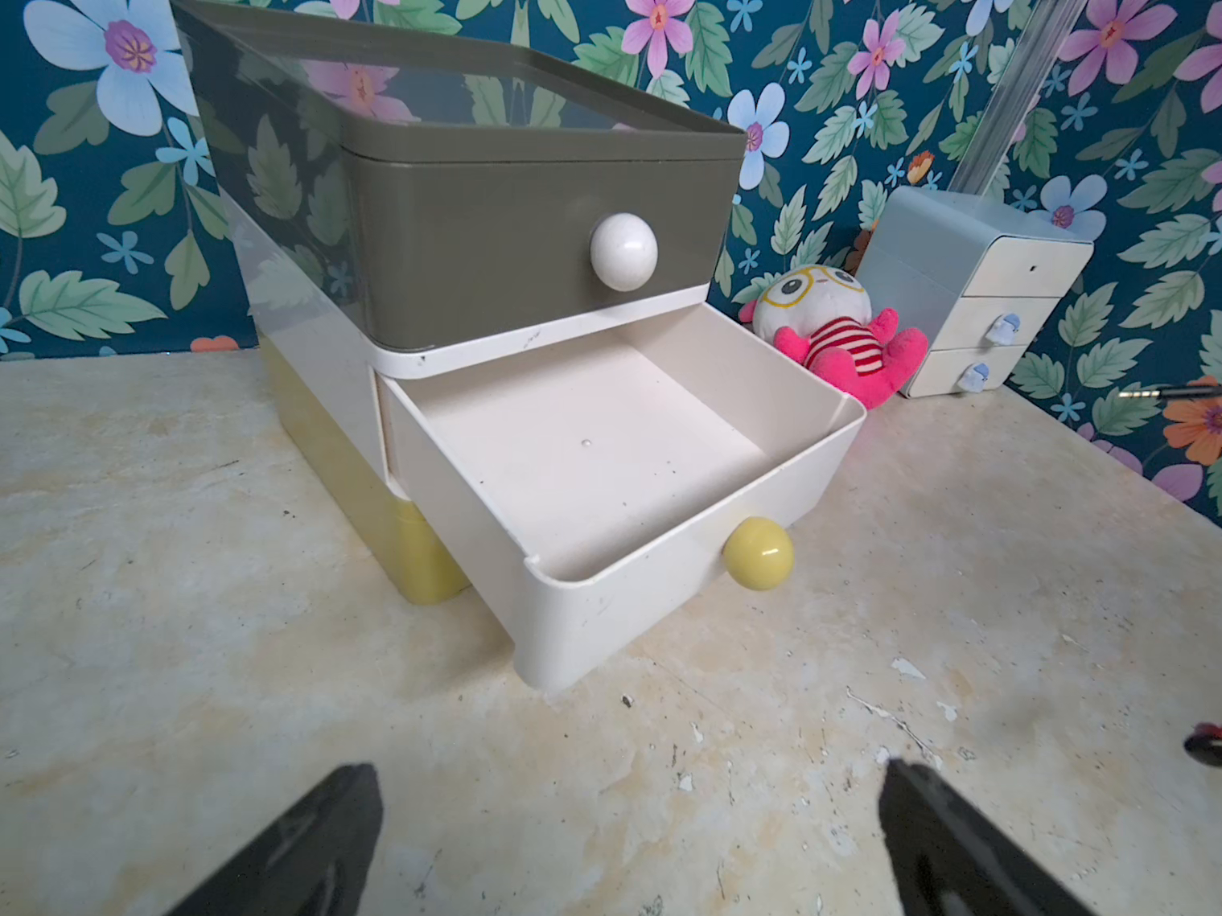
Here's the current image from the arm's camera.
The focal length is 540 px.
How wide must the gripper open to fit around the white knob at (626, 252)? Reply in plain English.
Approximately 2.8 cm.
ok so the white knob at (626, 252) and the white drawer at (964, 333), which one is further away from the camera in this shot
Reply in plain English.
The white drawer is the farther one.
